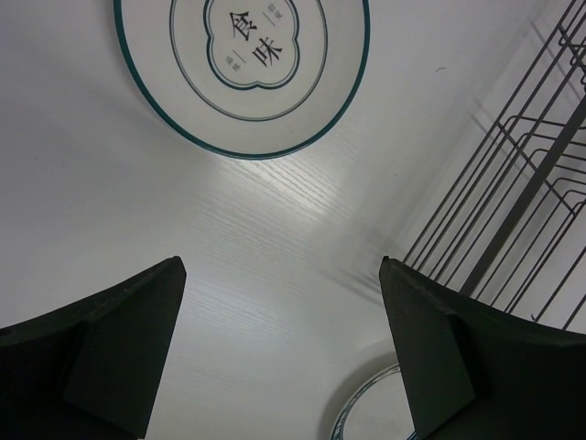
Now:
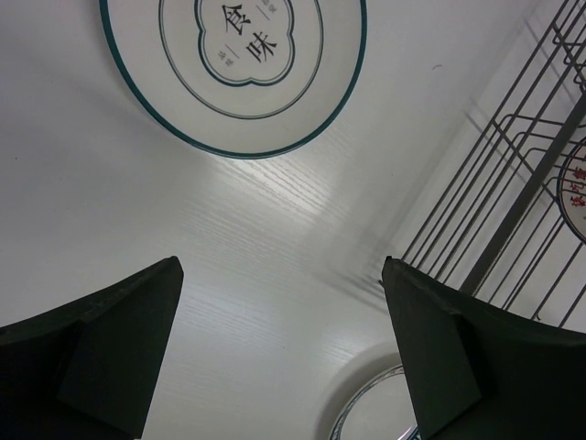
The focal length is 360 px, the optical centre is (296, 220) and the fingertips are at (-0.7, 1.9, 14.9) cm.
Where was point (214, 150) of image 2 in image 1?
[221, 151]
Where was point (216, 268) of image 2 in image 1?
[222, 264]
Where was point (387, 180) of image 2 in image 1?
[392, 180]
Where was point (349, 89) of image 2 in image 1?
[351, 93]
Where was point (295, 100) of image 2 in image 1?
[299, 103]
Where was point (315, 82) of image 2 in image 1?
[319, 85]
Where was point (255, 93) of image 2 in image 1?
[261, 96]
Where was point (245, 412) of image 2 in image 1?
[250, 407]
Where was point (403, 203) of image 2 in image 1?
[408, 203]
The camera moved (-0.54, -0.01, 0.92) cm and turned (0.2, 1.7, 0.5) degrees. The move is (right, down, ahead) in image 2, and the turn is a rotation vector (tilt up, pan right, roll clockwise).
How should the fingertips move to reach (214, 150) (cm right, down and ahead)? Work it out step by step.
In image 1: (221, 151)
Lens distortion: small
Without the rotation = (221, 151) rotated by (-0.2, -1.7, -0.5) degrees = (209, 153)
Disparity in x = 209 - 214 = -5 px, too small to triangulate
Depth ~ 25.3 cm
Right of the camera = (x - centre x) * depth / focal length = (214 - 296) * 25.3 / 360 = -5.8 cm
Down from the camera = (y - centre y) * depth / focal length = (150 - 220) * 25.3 / 360 = -4.9 cm
From the fingertips = (right, down, depth) - fingertips = (-5.8, -4.9, 25.3) - (-0.7, 1.9, 14.9) = (-5.1, -6.8, 10.4) cm
Would closing now pinch that exact spot? no
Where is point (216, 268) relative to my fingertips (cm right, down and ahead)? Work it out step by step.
In image 1: (222, 264)
Lens distortion: small
Without the rotation = (222, 264) rotated by (-0.2, -1.7, -0.5) degrees = (211, 266)
Disparity in x = 211 - 216 = -5 px, too small to triangulate
Depth ~ 29.2 cm
Right of the camera = (x - centre x) * depth / focal length = (216 - 296) * 29.2 / 360 = -6.5 cm
Down from the camera = (y - centre y) * depth / focal length = (268 - 220) * 29.2 / 360 = 3.9 cm
From the fingertips = (right, down, depth) - fingertips = (-6.5, 3.9, 29.2) - (-0.7, 1.9, 14.9) = (-5.8, 2.0, 14.3) cm
Would closing now pinch that exact spot? no
